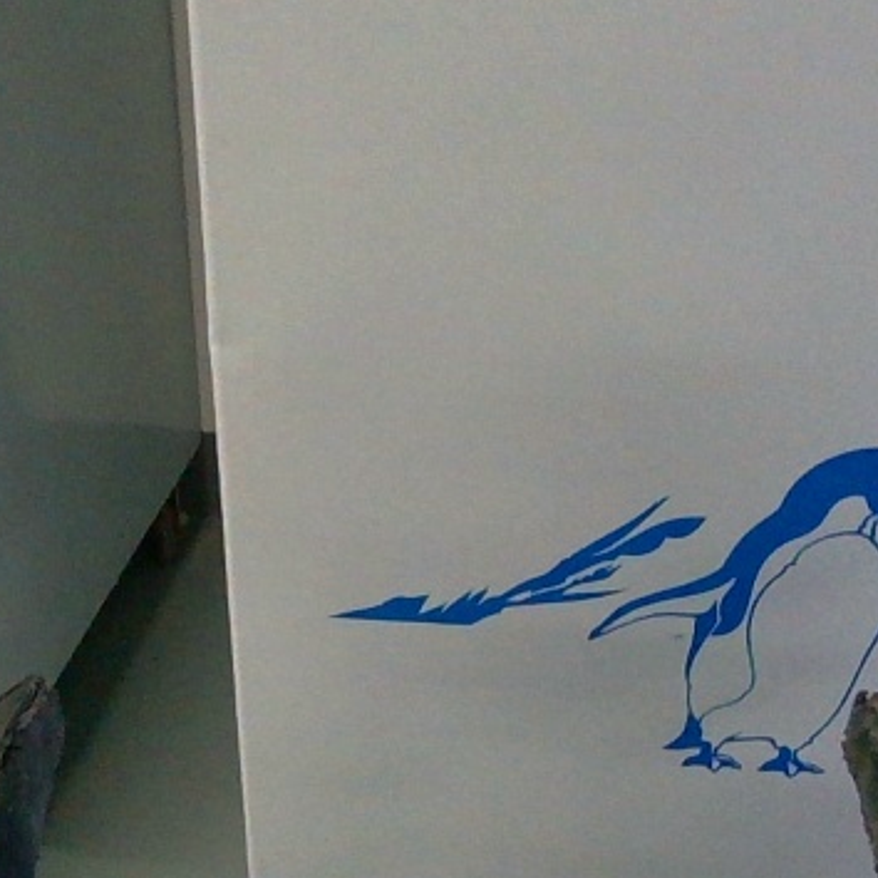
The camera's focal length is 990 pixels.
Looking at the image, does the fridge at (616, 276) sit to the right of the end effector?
yes
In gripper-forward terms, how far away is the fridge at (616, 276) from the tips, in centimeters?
15.0 cm
